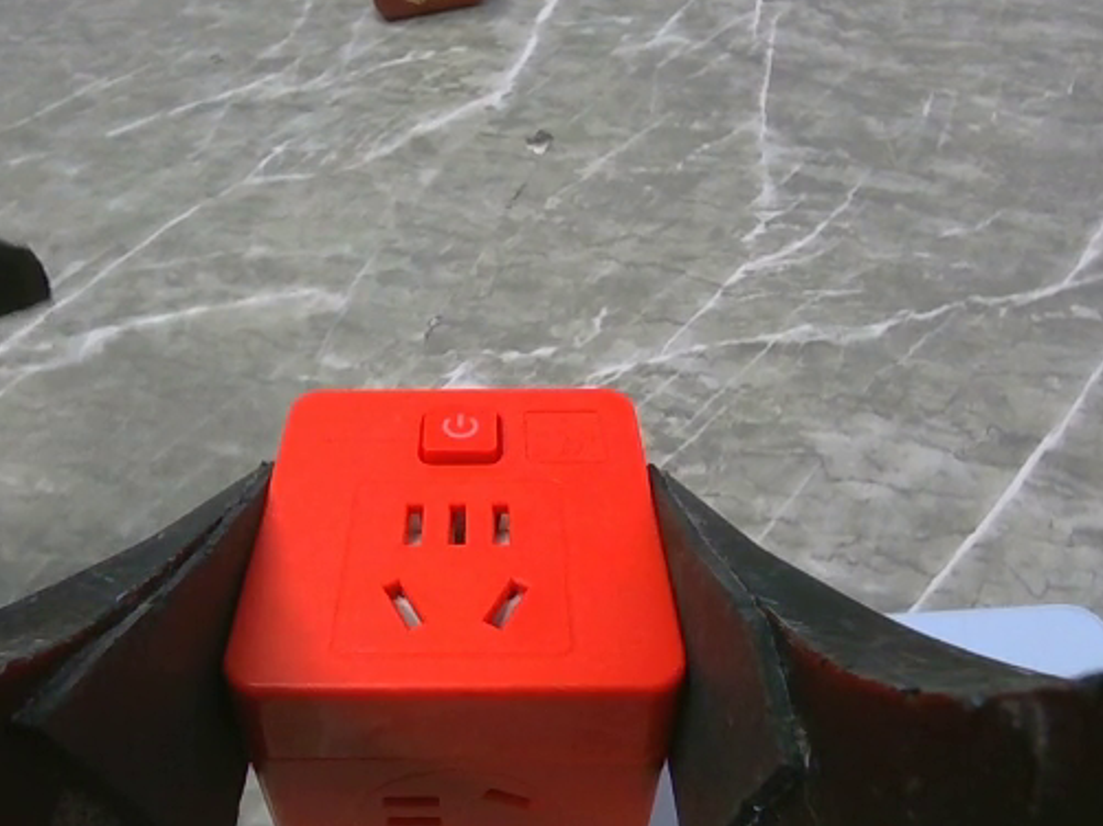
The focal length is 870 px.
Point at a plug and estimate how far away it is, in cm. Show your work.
Position in the image: (458, 651)
Edges: (231, 637), (677, 637)
Size in the image = 677 - 231 = 446 px
Real size ≈ 5.7 cm
Distance = focal length * real size / size in the image = 870 * 5.7 / 446 = 11.1 cm
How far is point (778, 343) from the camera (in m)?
0.28
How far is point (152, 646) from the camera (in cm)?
9.4
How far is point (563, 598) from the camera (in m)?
0.12
